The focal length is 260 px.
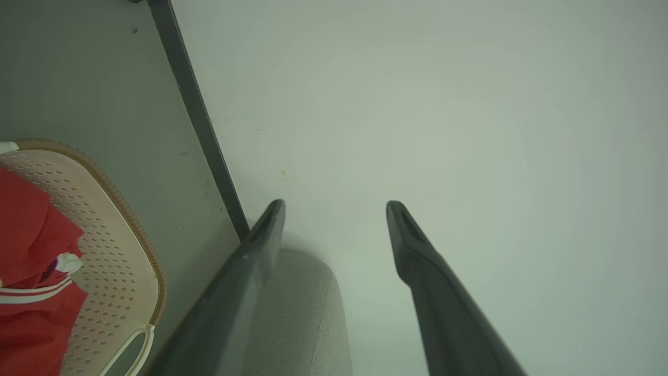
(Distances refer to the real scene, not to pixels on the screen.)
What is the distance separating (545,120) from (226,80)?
67.1 centimetres

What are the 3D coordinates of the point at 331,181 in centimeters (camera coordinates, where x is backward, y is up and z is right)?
(-63.8, 4.6, -0.9)

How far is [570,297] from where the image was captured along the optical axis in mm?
673

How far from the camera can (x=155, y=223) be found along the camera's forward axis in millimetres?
544

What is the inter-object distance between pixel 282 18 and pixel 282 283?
25.01 inches

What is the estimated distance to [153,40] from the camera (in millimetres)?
513

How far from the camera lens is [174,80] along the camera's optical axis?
0.561m

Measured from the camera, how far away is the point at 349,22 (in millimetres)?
458

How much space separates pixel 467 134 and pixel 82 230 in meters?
0.673

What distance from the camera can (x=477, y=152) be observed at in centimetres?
55.0

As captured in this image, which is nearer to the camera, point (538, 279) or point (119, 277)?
point (119, 277)

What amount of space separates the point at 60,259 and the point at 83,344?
5.17 inches

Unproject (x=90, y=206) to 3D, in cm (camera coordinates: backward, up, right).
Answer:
(-29.3, -0.7, -29.7)

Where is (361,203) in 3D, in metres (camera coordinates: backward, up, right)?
(-0.660, -0.009, 0.069)

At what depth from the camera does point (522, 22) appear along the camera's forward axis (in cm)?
42.1

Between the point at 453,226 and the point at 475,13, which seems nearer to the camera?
the point at 475,13

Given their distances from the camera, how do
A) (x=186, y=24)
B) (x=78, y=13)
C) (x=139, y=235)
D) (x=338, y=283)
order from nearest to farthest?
(x=139, y=235) < (x=78, y=13) < (x=186, y=24) < (x=338, y=283)

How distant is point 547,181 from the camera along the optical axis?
1.825 ft

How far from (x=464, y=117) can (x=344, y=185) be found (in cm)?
30.4

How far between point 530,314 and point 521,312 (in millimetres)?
33

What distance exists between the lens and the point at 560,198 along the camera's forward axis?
57.1 cm

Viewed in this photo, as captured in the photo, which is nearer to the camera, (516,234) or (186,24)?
(186,24)

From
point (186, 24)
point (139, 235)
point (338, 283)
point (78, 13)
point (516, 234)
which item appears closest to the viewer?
point (139, 235)
